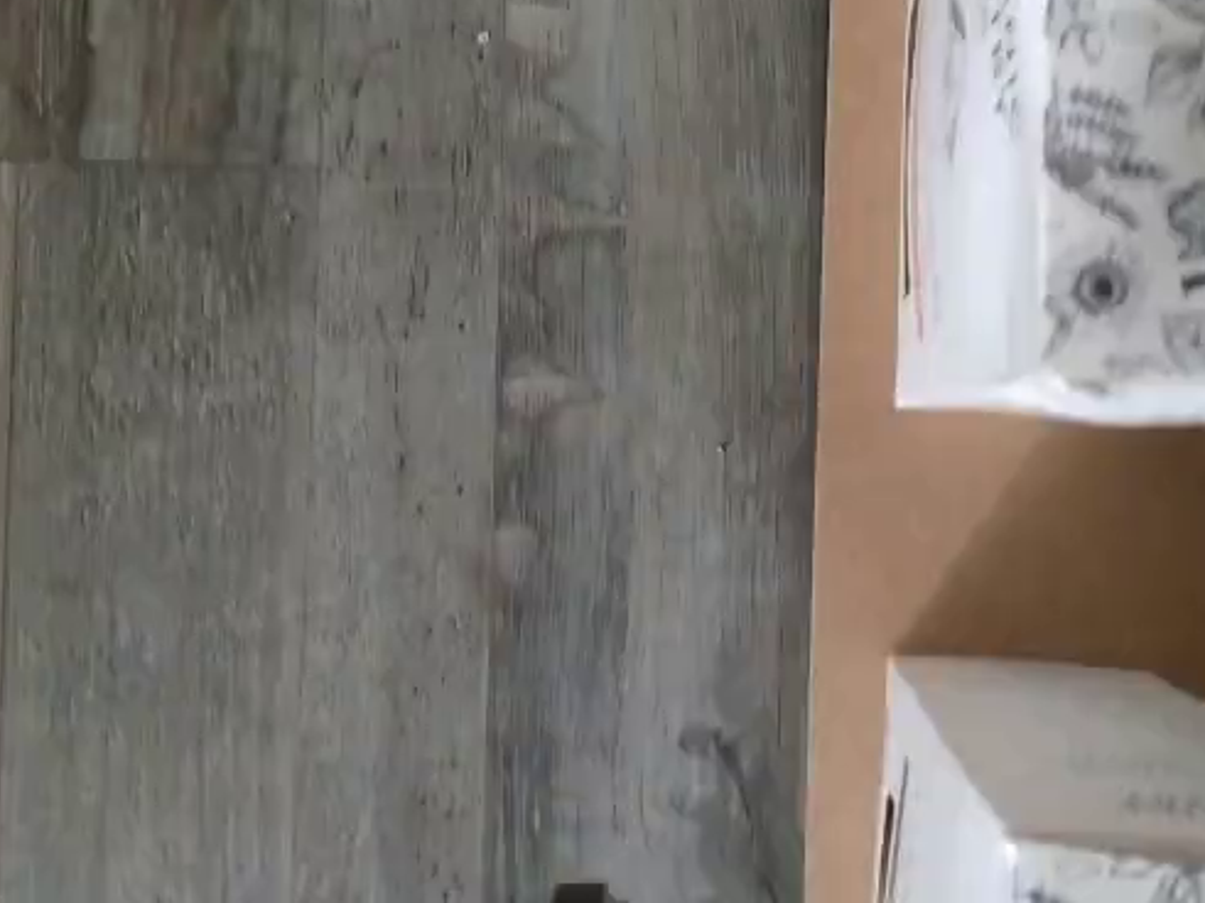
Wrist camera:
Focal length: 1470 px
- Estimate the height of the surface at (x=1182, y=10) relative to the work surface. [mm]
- approx. 184 millimetres
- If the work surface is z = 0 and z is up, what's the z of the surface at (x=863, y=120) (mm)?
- approx. 0 millimetres
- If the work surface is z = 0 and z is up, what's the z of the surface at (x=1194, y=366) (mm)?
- approx. 186 millimetres
